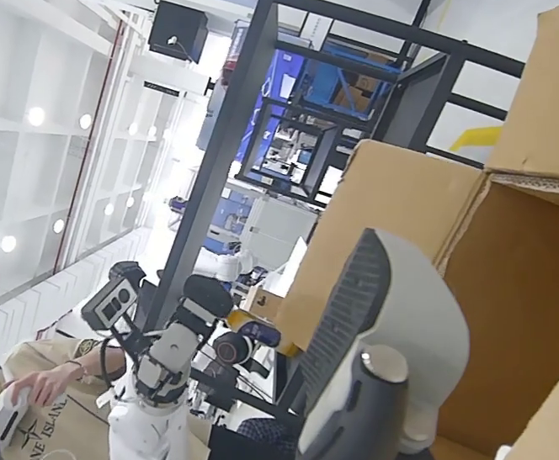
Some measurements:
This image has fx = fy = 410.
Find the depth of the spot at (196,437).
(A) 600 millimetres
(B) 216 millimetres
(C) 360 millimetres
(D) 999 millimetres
D
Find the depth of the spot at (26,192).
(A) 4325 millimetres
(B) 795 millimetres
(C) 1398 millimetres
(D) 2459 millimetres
A
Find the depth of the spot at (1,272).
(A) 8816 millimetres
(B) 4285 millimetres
B
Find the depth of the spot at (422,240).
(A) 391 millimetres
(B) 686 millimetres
A
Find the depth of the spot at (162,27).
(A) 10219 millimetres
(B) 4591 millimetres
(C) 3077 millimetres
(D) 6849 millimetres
C
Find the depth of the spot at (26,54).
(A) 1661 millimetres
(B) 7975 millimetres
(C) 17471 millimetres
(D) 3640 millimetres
D
